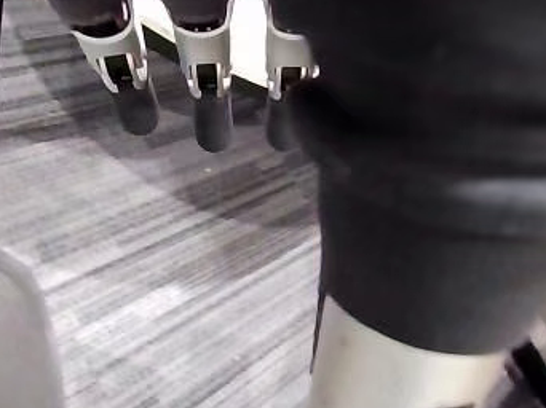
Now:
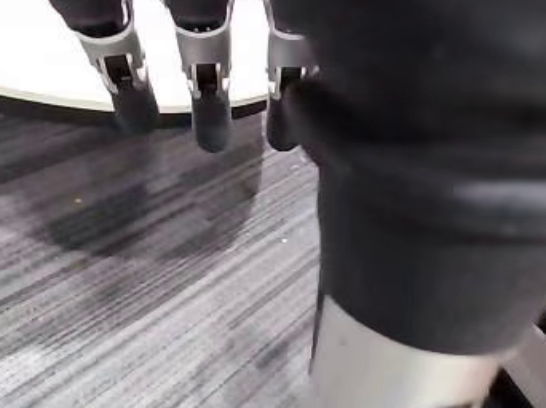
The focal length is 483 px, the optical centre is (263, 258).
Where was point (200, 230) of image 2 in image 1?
[298, 205]
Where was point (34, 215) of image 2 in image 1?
[175, 178]
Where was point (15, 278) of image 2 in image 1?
[161, 227]
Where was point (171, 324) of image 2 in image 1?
[275, 280]
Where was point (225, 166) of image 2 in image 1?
hidden
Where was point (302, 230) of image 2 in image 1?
hidden
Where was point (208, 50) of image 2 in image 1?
on the gripper
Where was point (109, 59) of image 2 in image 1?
on the gripper
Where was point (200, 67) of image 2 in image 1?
on the gripper
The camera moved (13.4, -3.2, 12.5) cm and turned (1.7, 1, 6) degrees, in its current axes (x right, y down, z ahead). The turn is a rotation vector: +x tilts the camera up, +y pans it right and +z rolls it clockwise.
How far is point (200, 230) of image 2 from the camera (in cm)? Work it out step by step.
Match in image 1: (298, 205)
Lens distortion: small
Corrected for the turn = (298, 205) rotated by (-1.7, -1, -6) degrees = (285, 217)
Disparity in x = 285 - 200 = 85 px
Pixels from centre = 285 - 263 = 22 px
Depth = (focal length * move right - pixels from centre * move ahead) / disparity = (483 * 13.4 - 22 * 12.5) / 85 = (6472.2 - 275) / 85 = 6197.2 / 85 = 72.9 cm
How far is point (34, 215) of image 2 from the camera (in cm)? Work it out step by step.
Match in image 1: (175, 178)
Lens distortion: small
Corrected for the turn = (175, 178) rotated by (-1.7, -1, -6) degrees = (160, 202)
Disparity in x = 160 - 34 = 126 px
Pixels from centre = 160 - 263 = -103 px
Depth = (focal length * move right - pixels from centre * move ahead) / disparity = (483 * 13.4 - (-103) * 12.5) / 126 = (6472.2 - (-1287.5)) / 126 = 7759.7 / 126 = 61.6 cm
